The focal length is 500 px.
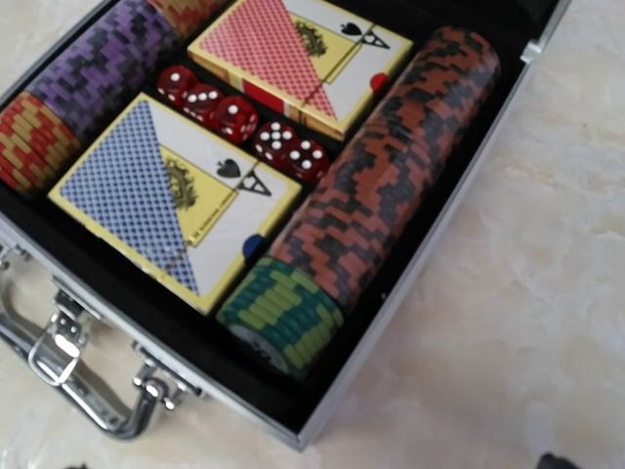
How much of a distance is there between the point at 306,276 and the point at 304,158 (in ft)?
0.210

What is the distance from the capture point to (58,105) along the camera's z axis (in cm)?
19.9

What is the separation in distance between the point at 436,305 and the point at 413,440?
0.057 metres

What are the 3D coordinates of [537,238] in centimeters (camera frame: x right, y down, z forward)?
(10.8, 0.2, 22.2)

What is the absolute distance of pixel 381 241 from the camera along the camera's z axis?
0.588ft

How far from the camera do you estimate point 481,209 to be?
8.95 inches

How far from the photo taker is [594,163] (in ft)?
0.780

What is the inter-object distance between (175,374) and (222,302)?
3.3 cm

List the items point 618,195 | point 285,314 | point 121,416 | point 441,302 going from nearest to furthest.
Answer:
point 285,314 → point 121,416 → point 441,302 → point 618,195

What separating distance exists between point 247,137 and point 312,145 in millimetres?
32

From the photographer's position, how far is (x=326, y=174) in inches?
7.68

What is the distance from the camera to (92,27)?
215 millimetres

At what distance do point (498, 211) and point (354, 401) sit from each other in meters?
0.111

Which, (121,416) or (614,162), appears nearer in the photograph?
(121,416)

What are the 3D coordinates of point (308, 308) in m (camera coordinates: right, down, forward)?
(0.000, 0.025, 0.165)

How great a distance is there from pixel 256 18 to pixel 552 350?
0.211 metres

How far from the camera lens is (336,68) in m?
0.225

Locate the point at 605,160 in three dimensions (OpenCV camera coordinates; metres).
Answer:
(0.158, -0.039, 0.239)

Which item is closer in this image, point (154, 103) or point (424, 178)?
point (424, 178)

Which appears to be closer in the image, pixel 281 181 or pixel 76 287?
pixel 76 287

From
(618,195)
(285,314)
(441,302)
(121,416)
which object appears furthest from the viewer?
(618,195)

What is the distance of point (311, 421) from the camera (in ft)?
0.530

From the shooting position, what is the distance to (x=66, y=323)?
0.184 meters
